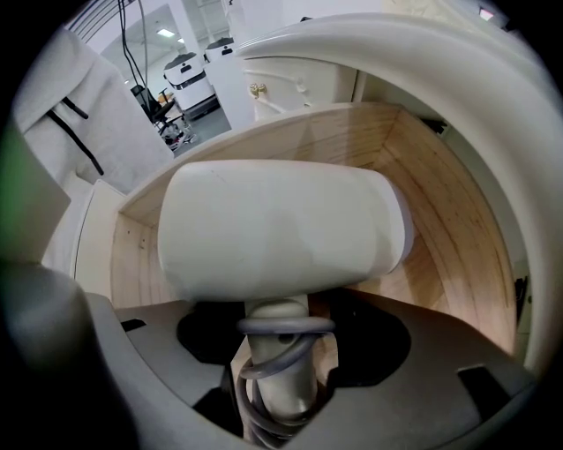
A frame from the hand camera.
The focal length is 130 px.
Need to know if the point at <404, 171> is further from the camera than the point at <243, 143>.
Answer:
yes
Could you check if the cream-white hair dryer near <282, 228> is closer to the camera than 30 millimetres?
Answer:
no
